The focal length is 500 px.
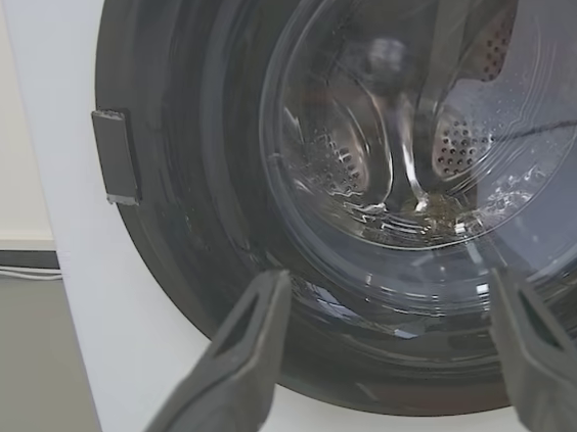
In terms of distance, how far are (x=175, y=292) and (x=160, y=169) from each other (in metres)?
0.093

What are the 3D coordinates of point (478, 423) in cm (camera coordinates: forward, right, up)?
(46.8, 18.6, -20.8)

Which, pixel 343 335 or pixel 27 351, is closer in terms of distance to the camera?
pixel 343 335

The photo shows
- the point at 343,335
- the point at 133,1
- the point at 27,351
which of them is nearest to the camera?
the point at 133,1

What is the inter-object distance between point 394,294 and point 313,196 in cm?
10.7

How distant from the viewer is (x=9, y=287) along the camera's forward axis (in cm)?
107.8

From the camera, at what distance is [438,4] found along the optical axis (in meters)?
0.320

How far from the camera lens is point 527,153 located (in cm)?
37.6

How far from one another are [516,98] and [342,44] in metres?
0.140

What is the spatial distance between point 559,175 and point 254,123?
9.78 inches

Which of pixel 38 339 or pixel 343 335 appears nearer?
pixel 343 335

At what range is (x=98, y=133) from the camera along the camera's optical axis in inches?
12.50

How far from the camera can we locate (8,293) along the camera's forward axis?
1.057m

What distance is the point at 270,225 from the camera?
1.227 feet

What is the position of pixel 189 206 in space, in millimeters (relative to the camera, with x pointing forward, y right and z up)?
(350, -63, 6)

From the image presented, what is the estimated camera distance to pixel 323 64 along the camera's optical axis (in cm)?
34.1

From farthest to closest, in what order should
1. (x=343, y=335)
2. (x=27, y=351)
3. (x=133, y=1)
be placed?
(x=27, y=351), (x=343, y=335), (x=133, y=1)

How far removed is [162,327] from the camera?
0.424m

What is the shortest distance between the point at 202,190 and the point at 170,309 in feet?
0.387

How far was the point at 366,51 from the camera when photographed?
1.116 ft

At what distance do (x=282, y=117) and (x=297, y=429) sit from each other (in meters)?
0.296

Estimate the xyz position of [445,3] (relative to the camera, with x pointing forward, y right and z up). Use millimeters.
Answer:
(319, 104, 144)
